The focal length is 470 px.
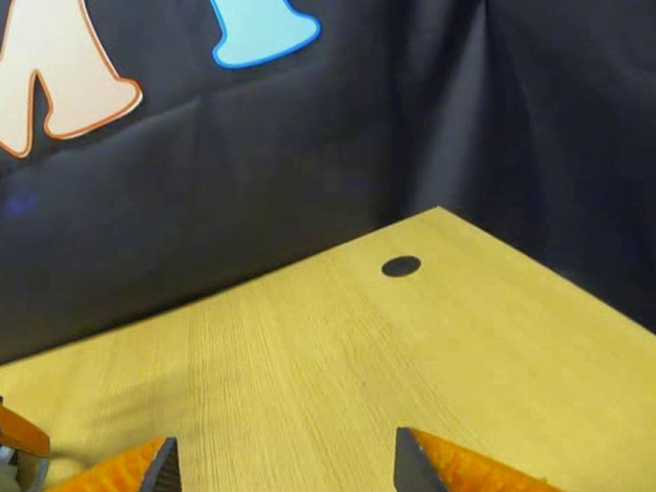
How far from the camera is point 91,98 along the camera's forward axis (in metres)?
0.560

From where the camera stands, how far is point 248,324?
613mm

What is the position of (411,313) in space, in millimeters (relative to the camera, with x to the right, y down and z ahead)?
(102, 91, 536)

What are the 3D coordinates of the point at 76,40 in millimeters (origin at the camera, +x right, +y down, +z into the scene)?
(-359, -347, 531)

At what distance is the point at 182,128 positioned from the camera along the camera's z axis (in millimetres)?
618

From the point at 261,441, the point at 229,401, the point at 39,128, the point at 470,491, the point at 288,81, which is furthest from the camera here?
the point at 288,81

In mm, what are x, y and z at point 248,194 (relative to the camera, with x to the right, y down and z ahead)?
(-121, -91, 686)

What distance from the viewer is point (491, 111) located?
77.3cm

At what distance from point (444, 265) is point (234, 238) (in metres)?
0.325

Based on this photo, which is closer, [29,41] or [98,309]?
[29,41]

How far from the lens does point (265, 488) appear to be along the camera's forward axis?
35.1 centimetres

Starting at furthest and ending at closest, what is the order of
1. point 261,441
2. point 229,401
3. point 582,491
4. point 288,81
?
point 288,81 > point 229,401 > point 261,441 > point 582,491

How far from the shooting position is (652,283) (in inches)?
26.95

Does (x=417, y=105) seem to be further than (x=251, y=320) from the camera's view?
Yes

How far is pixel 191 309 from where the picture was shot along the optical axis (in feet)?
2.280

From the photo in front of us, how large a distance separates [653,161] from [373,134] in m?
0.484

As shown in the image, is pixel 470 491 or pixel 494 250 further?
pixel 494 250

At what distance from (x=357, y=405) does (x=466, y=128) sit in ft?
1.909

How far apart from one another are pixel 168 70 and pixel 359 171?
351mm

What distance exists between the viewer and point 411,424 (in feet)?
1.238

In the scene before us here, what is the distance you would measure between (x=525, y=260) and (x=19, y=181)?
28.30 inches

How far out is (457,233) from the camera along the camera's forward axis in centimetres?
68.1

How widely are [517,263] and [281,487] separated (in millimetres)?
410
